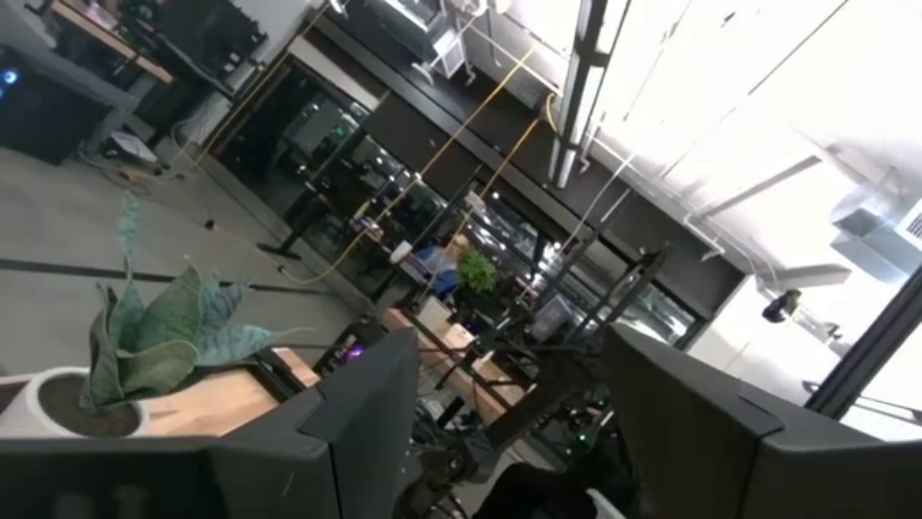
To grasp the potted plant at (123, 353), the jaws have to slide left.
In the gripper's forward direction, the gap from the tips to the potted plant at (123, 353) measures 21.9 centimetres.
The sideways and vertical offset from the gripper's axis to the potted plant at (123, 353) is 28.0 centimetres to the left and 13.5 centimetres down.
